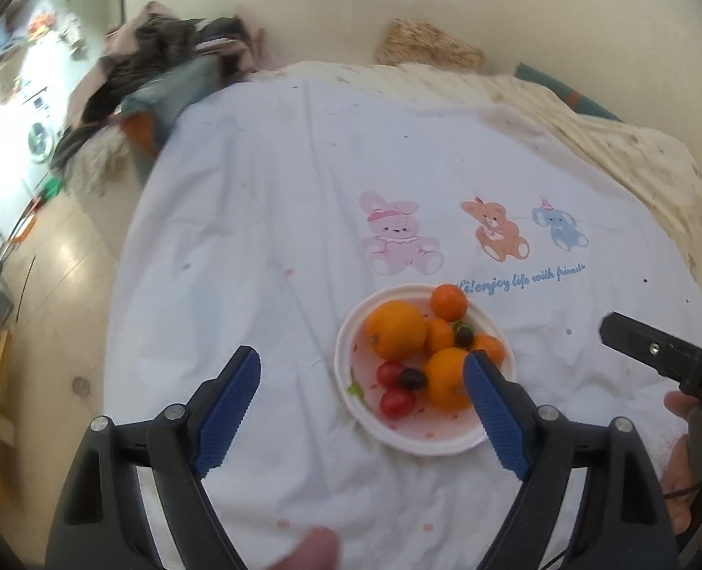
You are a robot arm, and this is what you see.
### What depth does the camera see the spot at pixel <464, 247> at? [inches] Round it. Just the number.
16

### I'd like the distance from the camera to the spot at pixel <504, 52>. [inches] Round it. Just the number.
44

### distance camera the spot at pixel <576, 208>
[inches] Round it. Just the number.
19

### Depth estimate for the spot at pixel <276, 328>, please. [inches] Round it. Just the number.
12

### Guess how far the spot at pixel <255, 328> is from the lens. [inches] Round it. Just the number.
11

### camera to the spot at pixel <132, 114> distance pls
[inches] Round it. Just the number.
11

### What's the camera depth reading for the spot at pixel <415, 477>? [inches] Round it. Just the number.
9

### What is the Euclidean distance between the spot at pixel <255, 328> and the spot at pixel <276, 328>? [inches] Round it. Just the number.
1

